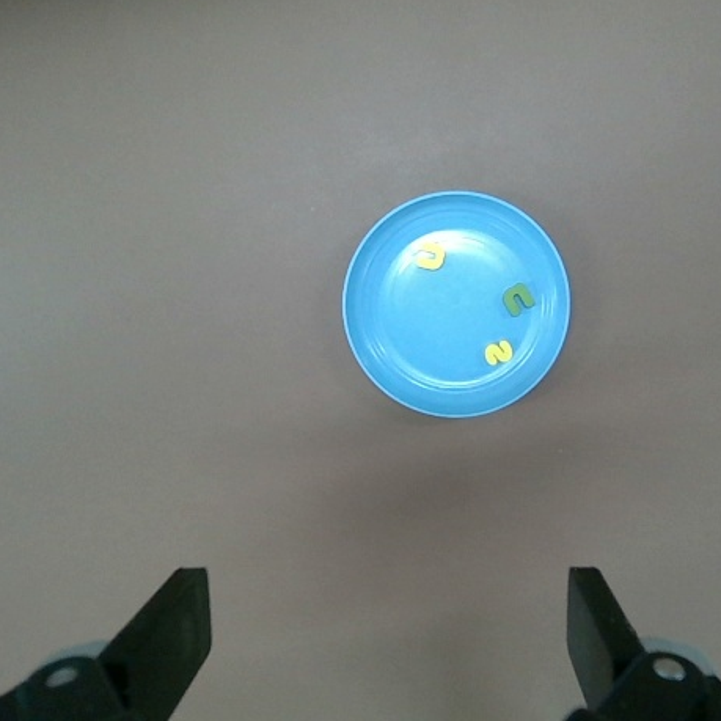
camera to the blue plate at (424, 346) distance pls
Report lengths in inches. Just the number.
21.9
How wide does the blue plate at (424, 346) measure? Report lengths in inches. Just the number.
7.8
